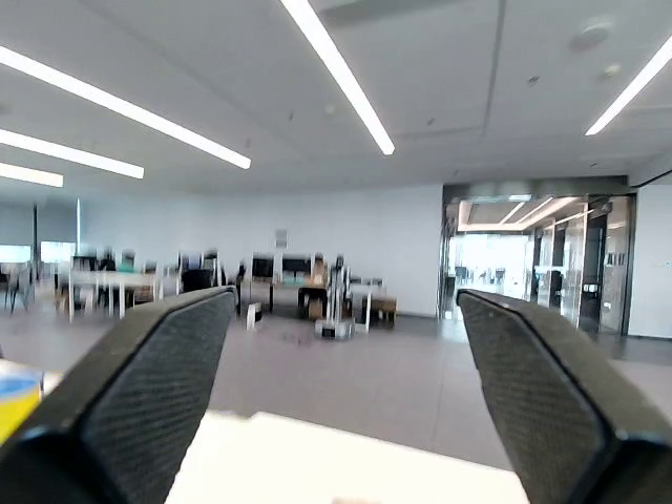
> Distance of the spot at 538,390 from the lens?
A: 10 cm B: 6 cm
B
> Distance of the spot at 583,338 from the lens?
A: 4 cm B: 6 cm
B
> Distance of the spot at 187,377 from the lens?
A: 4 cm B: 7 cm
B
> Distance of the spot at 22,404 from the lens?
A: 45 cm B: 94 cm
A
> Distance of the spot at 543,314 from the lens?
A: 7 cm B: 14 cm
A
> Distance of the spot at 117,329 from the lens?
A: 3 cm B: 6 cm
B
> Distance, the spot at 22,404 to the spot at 168,309?
A: 28 cm B: 60 cm C: 126 cm D: 13 cm
B
> How far does the spot at 168,309 lie from the point of view of this shot?
A: 5 cm B: 3 cm C: 7 cm D: 2 cm
C
